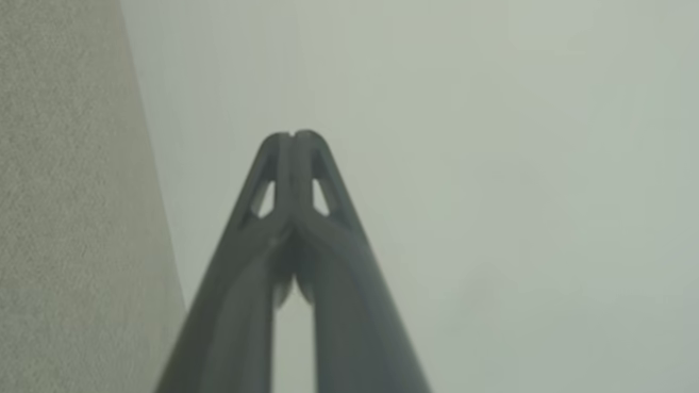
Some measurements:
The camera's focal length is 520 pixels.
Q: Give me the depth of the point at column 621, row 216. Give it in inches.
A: approximately 32.4 inches
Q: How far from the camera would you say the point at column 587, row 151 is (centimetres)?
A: approximately 79.9 centimetres
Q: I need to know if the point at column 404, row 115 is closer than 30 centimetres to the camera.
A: no
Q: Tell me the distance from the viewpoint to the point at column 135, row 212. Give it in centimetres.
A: approximately 41.1 centimetres
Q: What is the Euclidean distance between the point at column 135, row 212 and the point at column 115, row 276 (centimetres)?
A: approximately 5.8 centimetres
